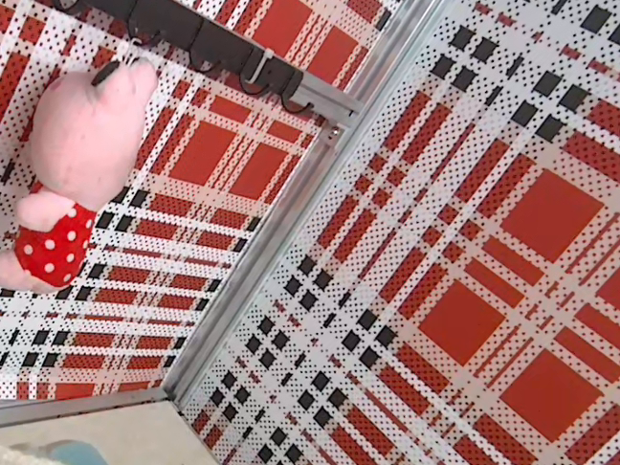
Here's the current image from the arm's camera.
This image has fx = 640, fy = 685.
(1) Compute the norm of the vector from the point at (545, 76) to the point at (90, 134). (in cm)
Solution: 54.4
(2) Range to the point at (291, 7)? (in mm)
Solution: 715
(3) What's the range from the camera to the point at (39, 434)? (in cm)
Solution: 68.4
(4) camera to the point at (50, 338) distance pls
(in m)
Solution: 0.743
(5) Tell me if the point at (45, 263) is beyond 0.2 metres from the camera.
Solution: yes
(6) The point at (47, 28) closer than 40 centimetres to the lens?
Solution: no
